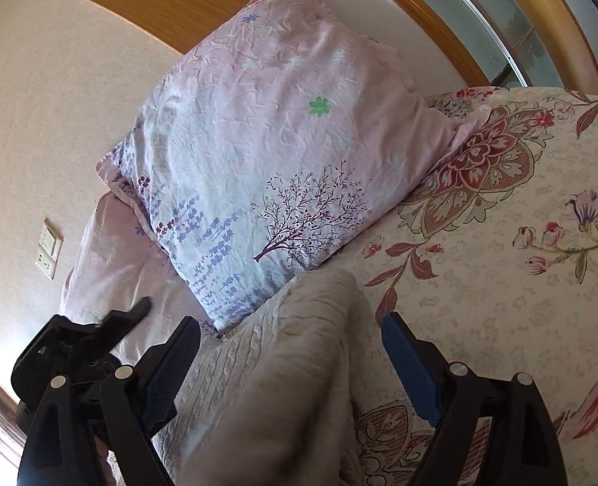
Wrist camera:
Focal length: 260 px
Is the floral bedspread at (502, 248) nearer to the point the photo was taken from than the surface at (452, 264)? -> yes
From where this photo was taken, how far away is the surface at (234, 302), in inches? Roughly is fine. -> 12 inches
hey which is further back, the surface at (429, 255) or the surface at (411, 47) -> the surface at (411, 47)
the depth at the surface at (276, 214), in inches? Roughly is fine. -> 10 inches
